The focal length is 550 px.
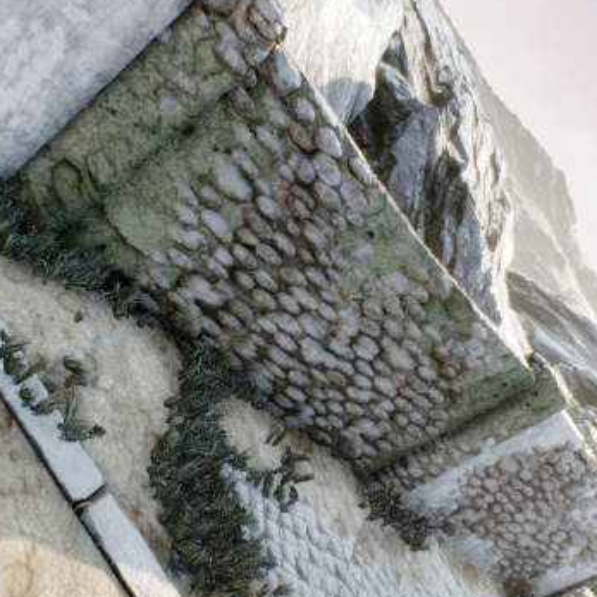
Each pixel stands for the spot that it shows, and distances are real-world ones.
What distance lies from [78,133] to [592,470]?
9.08 metres

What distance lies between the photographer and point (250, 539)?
562cm

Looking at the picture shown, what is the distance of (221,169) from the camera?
5372 millimetres

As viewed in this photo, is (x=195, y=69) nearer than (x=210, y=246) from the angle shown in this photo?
Yes

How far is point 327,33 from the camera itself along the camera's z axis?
724 centimetres

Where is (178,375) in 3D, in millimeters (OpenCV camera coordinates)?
(-1332, 857, 6203)

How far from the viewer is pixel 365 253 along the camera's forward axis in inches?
241

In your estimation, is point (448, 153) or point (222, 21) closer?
point (222, 21)

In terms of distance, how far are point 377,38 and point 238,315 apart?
16.2ft

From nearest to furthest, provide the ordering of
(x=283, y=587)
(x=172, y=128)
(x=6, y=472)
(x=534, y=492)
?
(x=6, y=472), (x=172, y=128), (x=283, y=587), (x=534, y=492)

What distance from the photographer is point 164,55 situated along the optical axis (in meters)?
4.71

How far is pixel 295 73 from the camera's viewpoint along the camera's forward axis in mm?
4922

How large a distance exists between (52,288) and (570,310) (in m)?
29.2

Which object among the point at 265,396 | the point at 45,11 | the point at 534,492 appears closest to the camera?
the point at 45,11

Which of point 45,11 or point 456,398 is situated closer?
point 45,11

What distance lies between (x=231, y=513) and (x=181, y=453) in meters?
0.76

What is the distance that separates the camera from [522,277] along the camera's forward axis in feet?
101

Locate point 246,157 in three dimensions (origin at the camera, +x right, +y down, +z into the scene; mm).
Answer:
(-489, -1371, 5324)

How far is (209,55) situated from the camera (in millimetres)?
4703

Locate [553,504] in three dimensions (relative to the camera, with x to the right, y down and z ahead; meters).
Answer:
(4.46, 3.59, 9.53)

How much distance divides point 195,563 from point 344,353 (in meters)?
3.10

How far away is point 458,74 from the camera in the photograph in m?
16.7

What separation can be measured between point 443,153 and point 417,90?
13.2 feet
